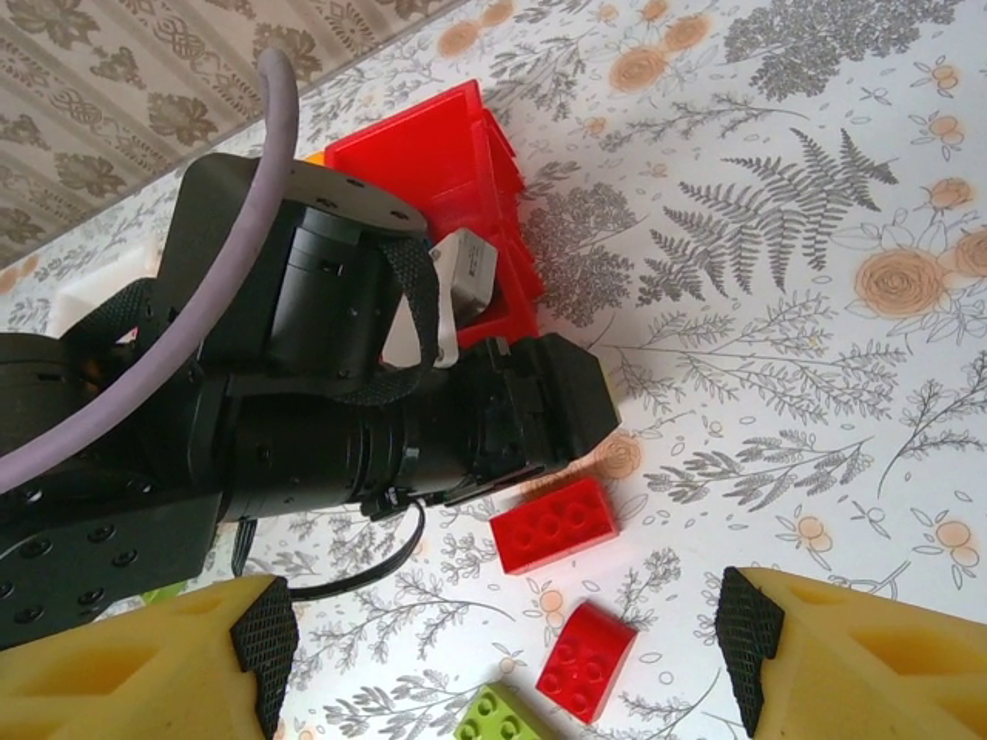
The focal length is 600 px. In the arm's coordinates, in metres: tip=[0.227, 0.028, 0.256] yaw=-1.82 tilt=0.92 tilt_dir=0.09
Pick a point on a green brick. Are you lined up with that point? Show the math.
Green brick: pixel (498, 716)
Where the gripper would land if lowered vertically: (702, 617)
Offset right in the image ≈ -0.104 m
Offset up in the image ≈ -0.045 m
Image right, in the arm's axes = (cos(yaw), sin(yaw)) = (cos(-1.82), sin(-1.82)) = (-0.247, -0.969)
Image up, in the arm's axes = (-sin(yaw), cos(yaw)) = (0.969, -0.247)
Move = offset right * image right + offset up * image up = -0.104 * (-0.247, -0.969) + (-0.045) * (0.969, -0.247) = (-0.018, 0.112) m
New position = tip + move = (0.227, 0.028) + (-0.018, 0.112) = (0.209, 0.140) m
Length of the move = sqrt((-0.018)^2 + 0.112^2) = 0.113 m
Lined up (within 0.02 m)? 0.113 >= 0.02, so no
